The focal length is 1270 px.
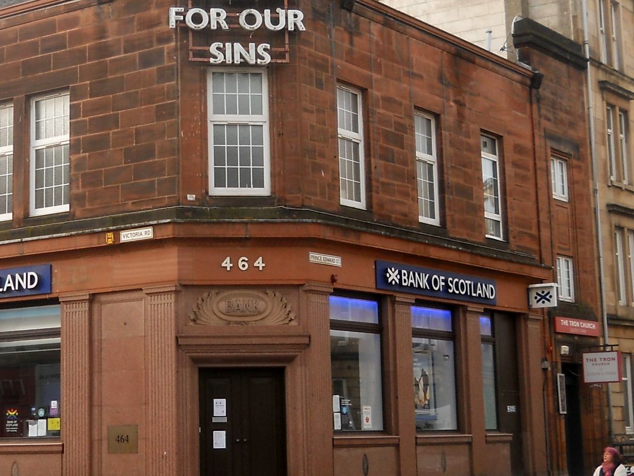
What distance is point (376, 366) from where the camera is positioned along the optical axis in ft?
75.2

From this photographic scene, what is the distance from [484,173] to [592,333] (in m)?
6.11

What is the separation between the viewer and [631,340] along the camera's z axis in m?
33.8

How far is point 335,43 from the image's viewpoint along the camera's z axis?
22.4 meters

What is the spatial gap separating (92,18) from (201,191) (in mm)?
3883

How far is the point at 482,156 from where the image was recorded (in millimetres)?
26877

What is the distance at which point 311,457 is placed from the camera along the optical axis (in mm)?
20450

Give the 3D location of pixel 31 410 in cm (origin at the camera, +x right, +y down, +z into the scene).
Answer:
(-494, 299, 2185)

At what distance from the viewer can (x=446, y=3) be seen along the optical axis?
3460cm

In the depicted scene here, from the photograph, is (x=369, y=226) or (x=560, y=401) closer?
(x=369, y=226)

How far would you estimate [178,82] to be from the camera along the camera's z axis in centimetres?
2081

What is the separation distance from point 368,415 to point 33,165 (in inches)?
293

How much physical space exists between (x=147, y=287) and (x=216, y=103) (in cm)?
332

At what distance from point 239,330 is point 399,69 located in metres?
6.71

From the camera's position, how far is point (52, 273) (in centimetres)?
2157

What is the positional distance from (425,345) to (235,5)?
7.49 m

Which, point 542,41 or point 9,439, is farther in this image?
point 542,41

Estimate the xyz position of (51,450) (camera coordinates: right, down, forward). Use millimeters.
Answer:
(-4447, 3559, 21165)

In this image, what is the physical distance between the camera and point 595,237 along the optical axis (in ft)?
106

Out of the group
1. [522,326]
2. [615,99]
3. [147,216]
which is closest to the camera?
[147,216]

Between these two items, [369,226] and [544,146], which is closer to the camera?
[369,226]

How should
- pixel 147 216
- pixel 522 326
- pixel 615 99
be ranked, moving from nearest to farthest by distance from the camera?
pixel 147 216 → pixel 522 326 → pixel 615 99

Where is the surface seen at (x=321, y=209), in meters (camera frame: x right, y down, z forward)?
(0.08, -0.49, 21.39)
